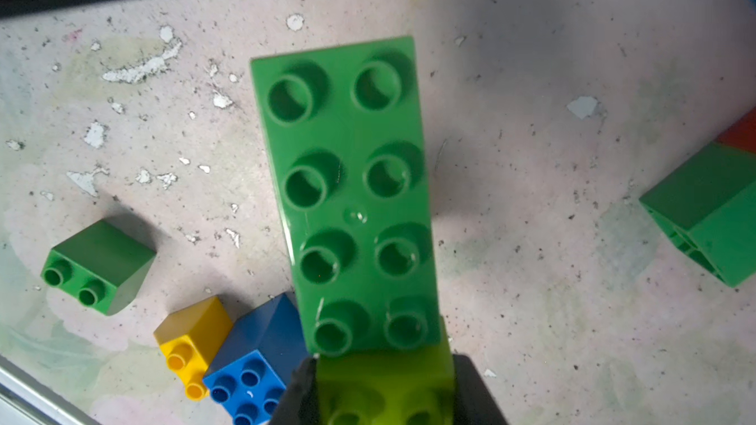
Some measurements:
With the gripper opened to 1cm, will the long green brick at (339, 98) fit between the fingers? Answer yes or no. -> no
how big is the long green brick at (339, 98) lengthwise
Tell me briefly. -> It measures roughly 6.2cm.
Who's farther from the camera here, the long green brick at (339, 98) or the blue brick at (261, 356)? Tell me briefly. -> The farther one is the blue brick.
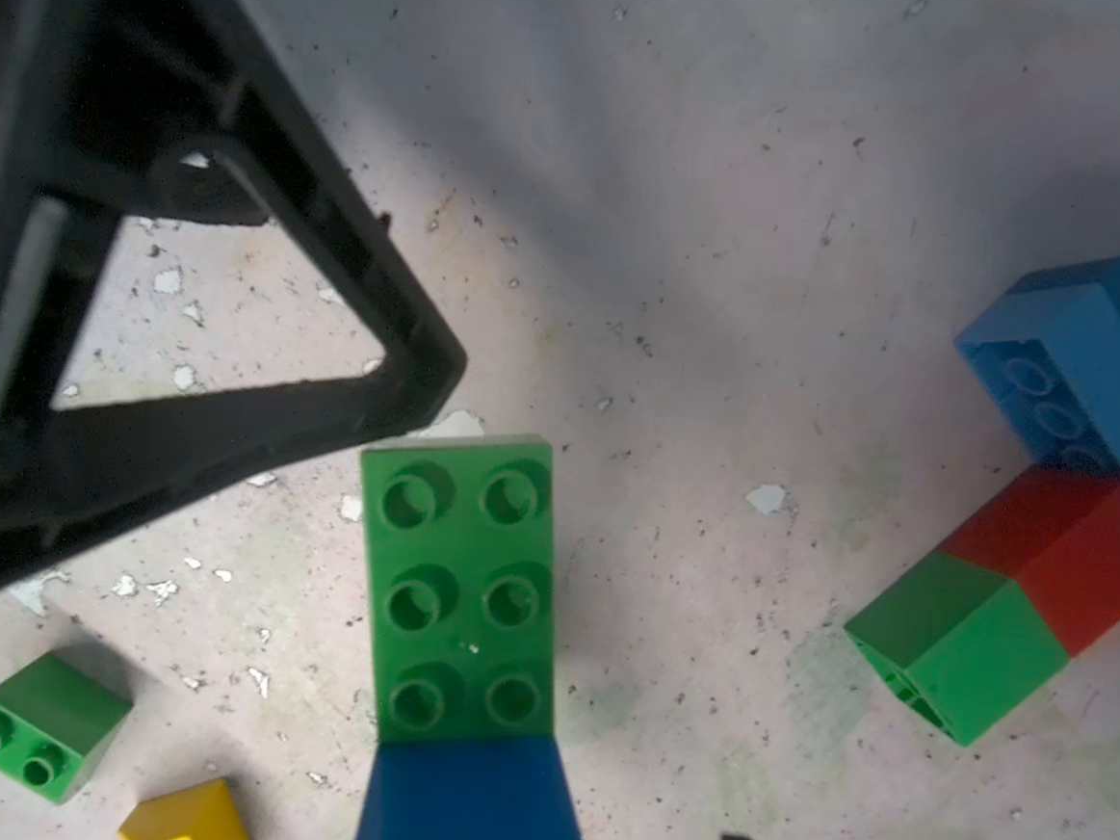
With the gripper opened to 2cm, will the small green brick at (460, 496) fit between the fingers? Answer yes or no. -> no
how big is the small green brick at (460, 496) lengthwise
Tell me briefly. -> It measures roughly 4.8cm.
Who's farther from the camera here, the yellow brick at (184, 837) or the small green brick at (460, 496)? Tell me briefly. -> The farther one is the yellow brick.
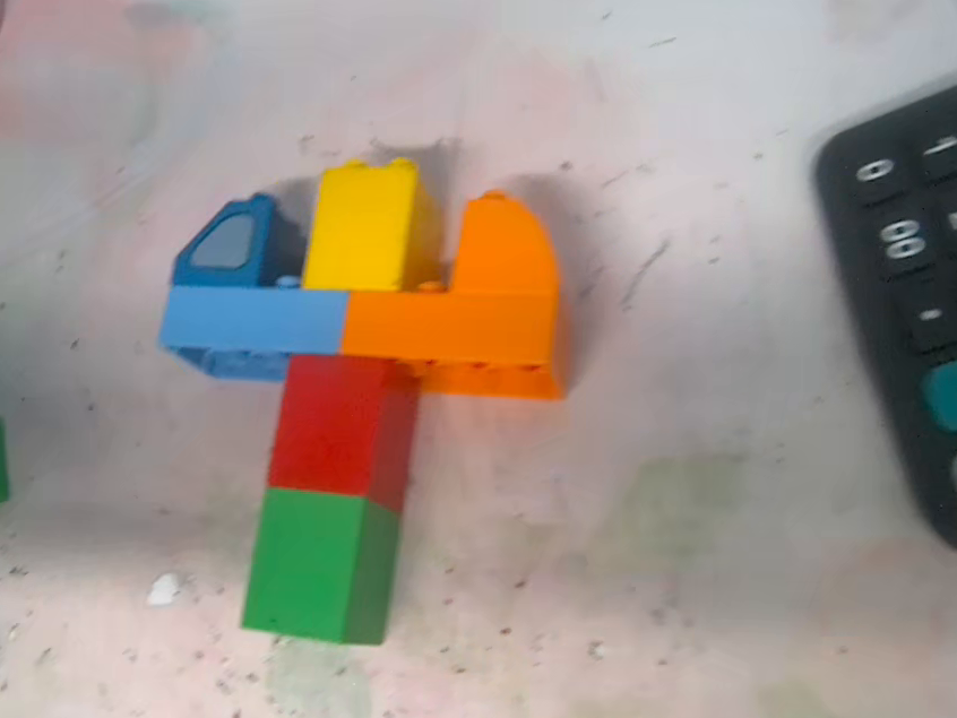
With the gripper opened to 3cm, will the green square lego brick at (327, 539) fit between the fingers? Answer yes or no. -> no
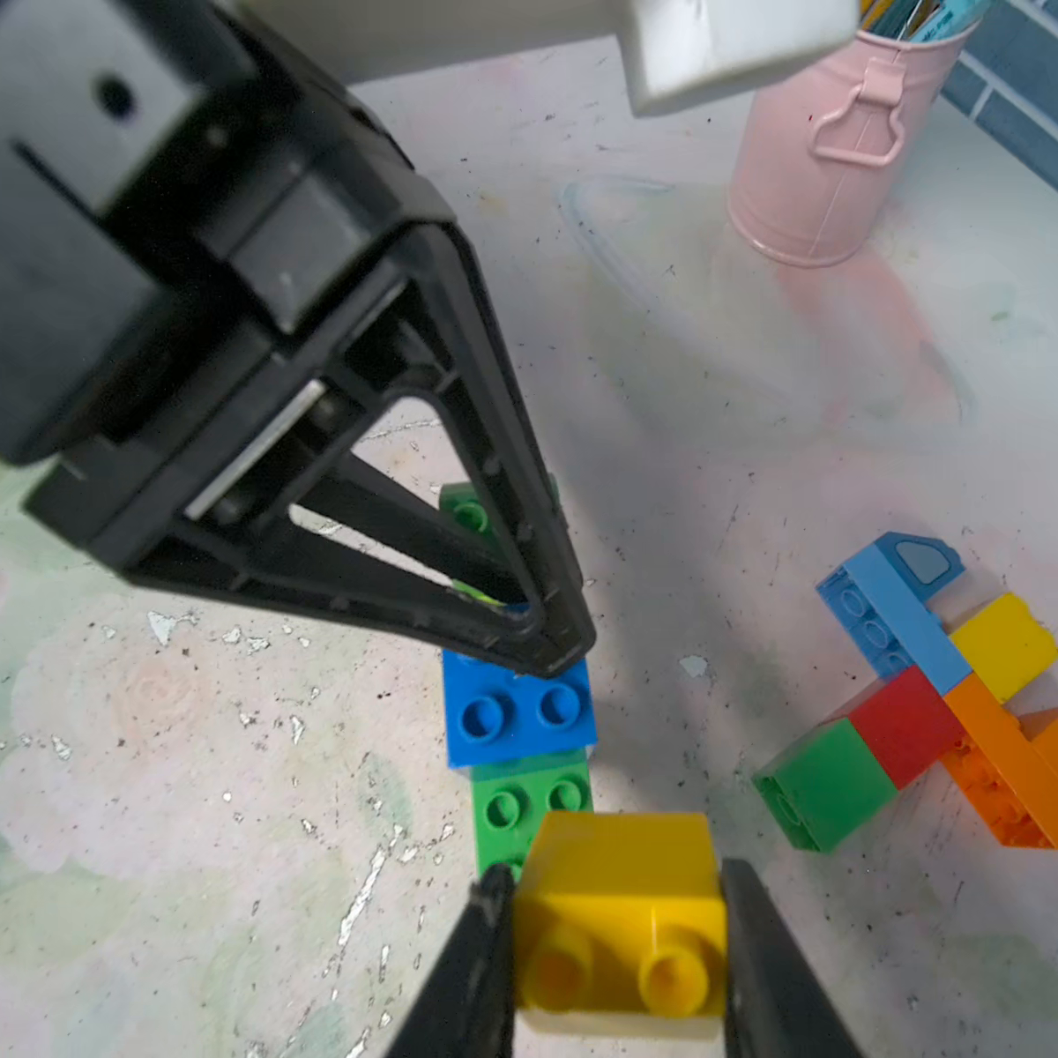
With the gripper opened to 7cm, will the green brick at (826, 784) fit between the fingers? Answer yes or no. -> yes
